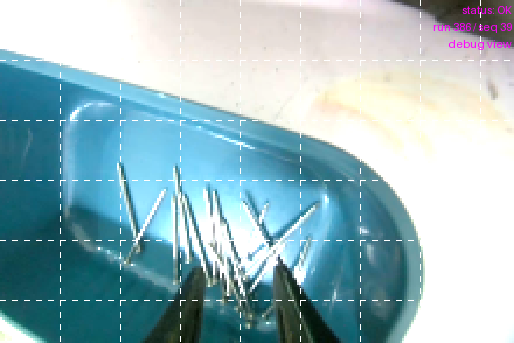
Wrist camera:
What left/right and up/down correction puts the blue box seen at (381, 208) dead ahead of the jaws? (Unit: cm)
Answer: 4.7 to the right, 4.9 up
